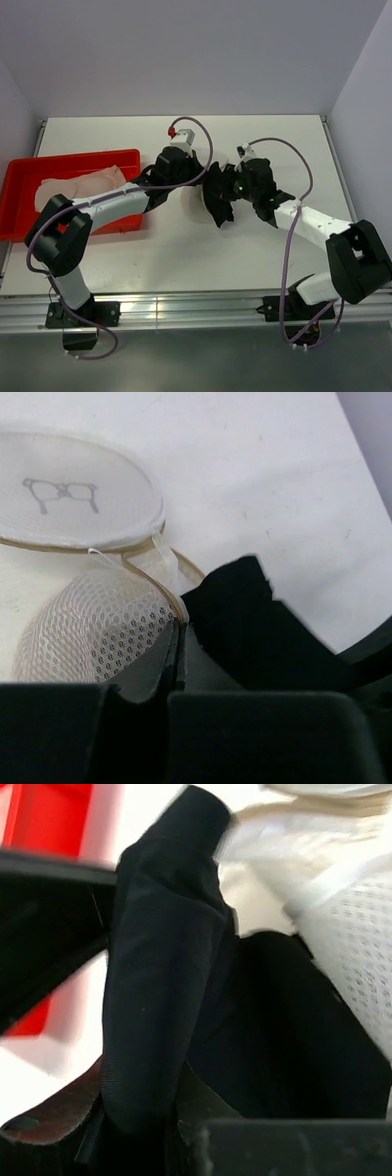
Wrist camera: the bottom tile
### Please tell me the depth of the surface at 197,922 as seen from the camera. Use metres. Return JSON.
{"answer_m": 0.099}

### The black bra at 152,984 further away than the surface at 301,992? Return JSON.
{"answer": false}

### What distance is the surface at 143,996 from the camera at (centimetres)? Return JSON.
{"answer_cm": 9.0}

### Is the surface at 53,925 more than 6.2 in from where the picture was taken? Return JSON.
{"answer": false}

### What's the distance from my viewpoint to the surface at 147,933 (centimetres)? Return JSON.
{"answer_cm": 9.6}

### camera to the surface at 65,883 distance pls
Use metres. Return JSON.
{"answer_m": 0.121}

